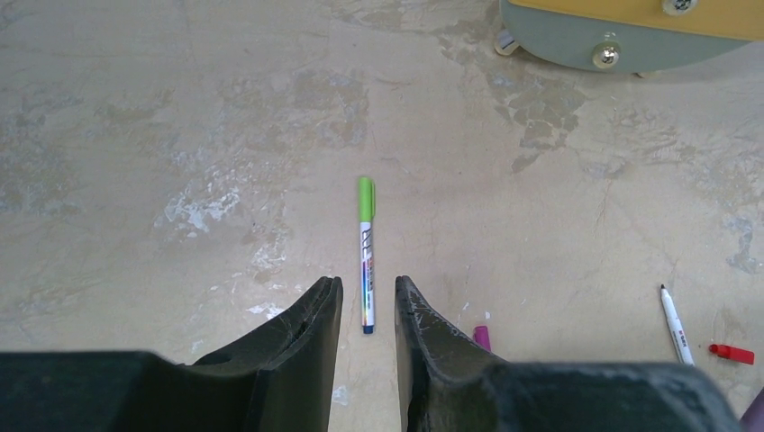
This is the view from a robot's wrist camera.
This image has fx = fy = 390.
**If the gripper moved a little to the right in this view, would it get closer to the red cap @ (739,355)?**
yes

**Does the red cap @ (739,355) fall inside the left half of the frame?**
no

